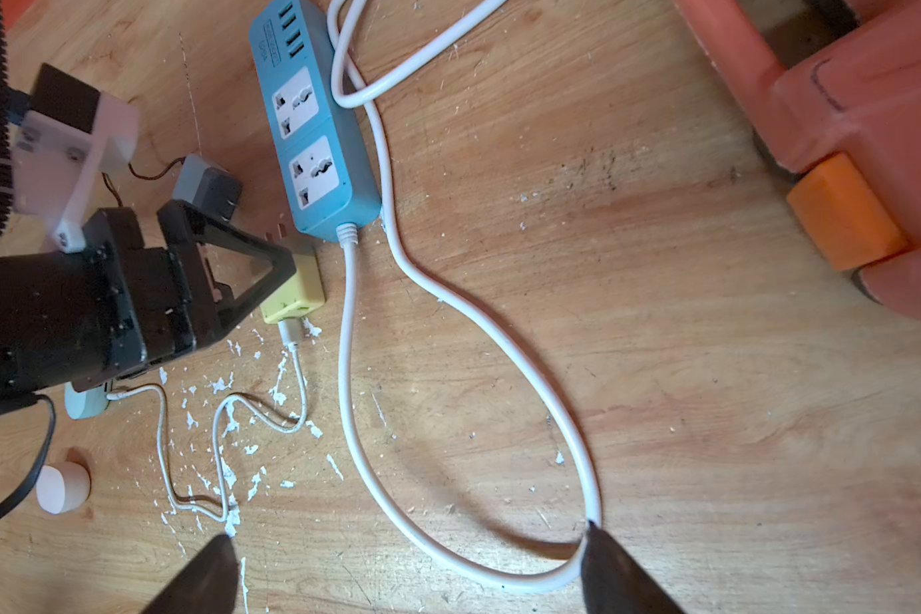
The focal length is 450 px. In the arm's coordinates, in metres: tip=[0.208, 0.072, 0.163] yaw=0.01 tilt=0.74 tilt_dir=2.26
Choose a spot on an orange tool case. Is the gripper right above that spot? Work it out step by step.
Orange tool case: pixel (916, 120)
Where the gripper would land: (561, 437)
Offset right in the picture ≈ 0.113 m
Offset up in the picture ≈ 0.105 m
Picture right, in the arm's axes = (cos(yaw), sin(yaw)) = (cos(0.01), sin(0.01)) = (1.000, 0.010)
Picture up, in the arm's axes = (-sin(yaw), cos(yaw)) = (-0.010, 1.000)
Move = offset right · picture right + offset up · picture up = 0.113 · (1.000, 0.010) + 0.105 · (-0.010, 1.000) = (0.112, 0.106) m
Target = tip + move = (0.208, 0.072) + (0.112, 0.106) = (0.320, 0.178) m
Distance to move = √(0.112² + 0.106²) = 0.154 m
Lined up (within 0.02 m)? 0.154 ≥ 0.02, so no
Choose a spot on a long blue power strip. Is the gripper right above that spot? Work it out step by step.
Long blue power strip: pixel (321, 150)
Where the gripper would land: (561, 437)
Offset right in the picture ≈ -0.137 m
Offset up in the picture ≈ 0.155 m
Picture right, in the arm's axes = (cos(yaw), sin(yaw)) = (cos(0.01), sin(0.01)) = (1.000, 0.010)
Picture up, in the arm's axes = (-sin(yaw), cos(yaw)) = (-0.010, 1.000)
Move = offset right · picture right + offset up · picture up = -0.137 · (1.000, 0.010) + 0.155 · (-0.010, 1.000) = (-0.139, 0.154) m
Target = tip + move = (0.208, 0.072) + (-0.139, 0.154) = (0.069, 0.226) m
Distance to move = √((-0.139)² + 0.154²) = 0.207 m
Lined up (within 0.02 m)? 0.207 ≥ 0.02, so no
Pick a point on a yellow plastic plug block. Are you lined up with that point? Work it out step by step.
Yellow plastic plug block: pixel (299, 297)
Where the gripper would land: (561, 437)
Offset right in the picture ≈ -0.164 m
Offset up in the picture ≈ 0.072 m
Picture right, in the arm's axes = (cos(yaw), sin(yaw)) = (cos(0.01), sin(0.01)) = (1.000, 0.010)
Picture up, in the arm's axes = (-sin(yaw), cos(yaw)) = (-0.010, 1.000)
Move = offset right · picture right + offset up · picture up = -0.164 · (1.000, 0.010) + 0.072 · (-0.010, 1.000) = (-0.165, 0.070) m
Target = tip + move = (0.208, 0.072) + (-0.165, 0.070) = (0.043, 0.142) m
Distance to move = √((-0.165)² + 0.070²) = 0.179 m
Lined up (within 0.02 m)? 0.179 ≥ 0.02, so no
